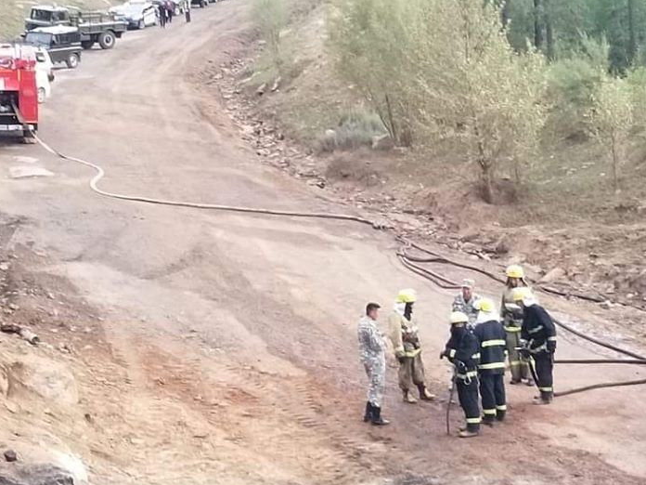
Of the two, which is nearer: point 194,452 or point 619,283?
point 194,452

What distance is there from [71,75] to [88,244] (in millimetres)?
19227

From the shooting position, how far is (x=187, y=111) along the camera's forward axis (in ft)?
109

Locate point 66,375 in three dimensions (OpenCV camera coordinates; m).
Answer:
(-3.10, 1.61, 13.87)

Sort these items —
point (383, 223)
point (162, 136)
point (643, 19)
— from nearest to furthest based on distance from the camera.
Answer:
point (383, 223) < point (162, 136) < point (643, 19)

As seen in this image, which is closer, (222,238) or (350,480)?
(350,480)

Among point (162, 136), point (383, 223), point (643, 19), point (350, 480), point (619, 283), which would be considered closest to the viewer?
point (350, 480)

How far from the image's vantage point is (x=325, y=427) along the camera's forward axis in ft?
44.5

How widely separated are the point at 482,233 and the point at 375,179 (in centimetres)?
452

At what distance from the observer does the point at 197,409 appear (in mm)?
13992

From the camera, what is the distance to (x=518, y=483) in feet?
39.2

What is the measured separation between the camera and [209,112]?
33.5 m

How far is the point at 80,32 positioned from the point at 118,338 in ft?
93.8

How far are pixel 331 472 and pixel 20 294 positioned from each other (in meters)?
6.92

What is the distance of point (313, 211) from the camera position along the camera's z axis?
76.2ft

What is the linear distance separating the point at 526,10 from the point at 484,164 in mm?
15085

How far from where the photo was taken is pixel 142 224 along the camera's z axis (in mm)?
21429

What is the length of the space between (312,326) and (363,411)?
3.03m

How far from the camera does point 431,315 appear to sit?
17630 mm

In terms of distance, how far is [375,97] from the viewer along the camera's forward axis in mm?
27468

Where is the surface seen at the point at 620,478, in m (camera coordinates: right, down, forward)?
(3.15, 2.50, 12.01)

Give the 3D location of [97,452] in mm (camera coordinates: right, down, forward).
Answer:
(-2423, 2254, 12326)

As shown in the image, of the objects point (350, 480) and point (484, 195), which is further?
point (484, 195)
